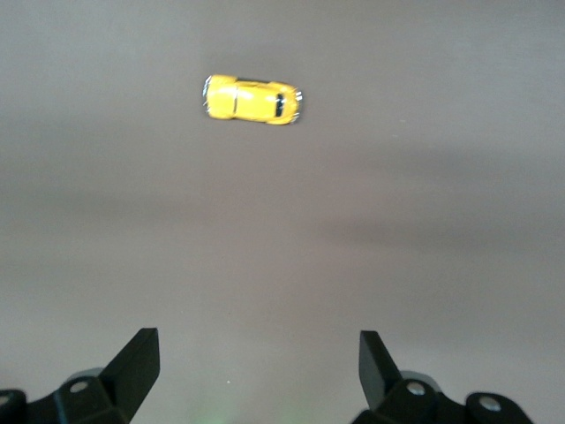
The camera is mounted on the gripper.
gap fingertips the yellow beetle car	291 mm.
